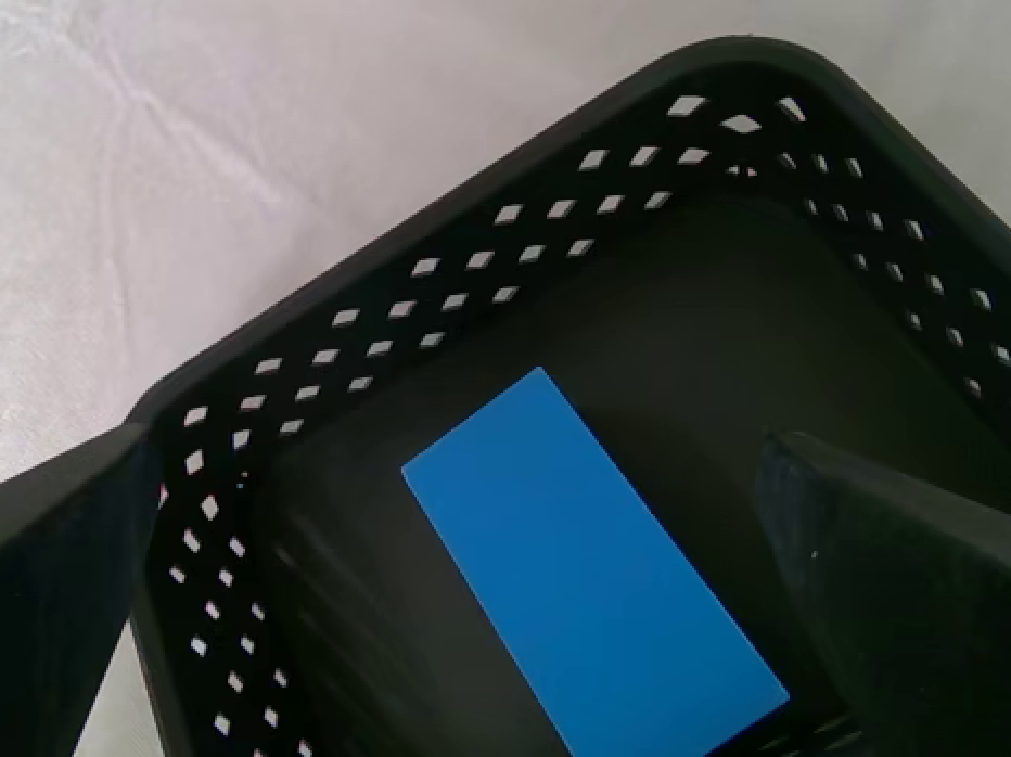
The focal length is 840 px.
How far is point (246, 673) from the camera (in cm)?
20.7
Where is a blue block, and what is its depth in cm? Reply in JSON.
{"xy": [591, 582], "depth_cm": 17.8}
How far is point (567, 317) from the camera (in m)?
0.233
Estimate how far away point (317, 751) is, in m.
0.214
